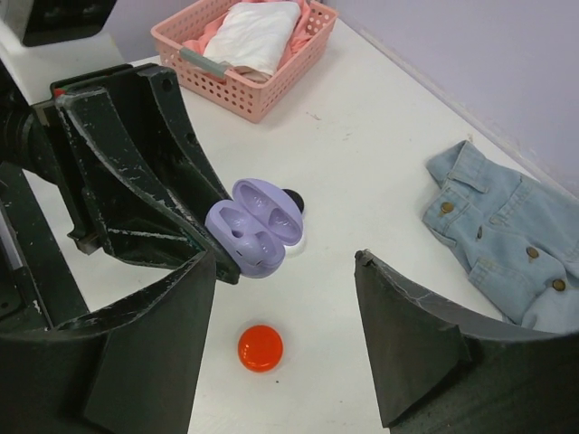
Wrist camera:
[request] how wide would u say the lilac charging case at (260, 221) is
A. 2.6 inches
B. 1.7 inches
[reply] B. 1.7 inches
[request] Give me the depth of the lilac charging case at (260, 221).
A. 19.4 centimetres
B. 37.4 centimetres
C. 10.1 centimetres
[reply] A. 19.4 centimetres
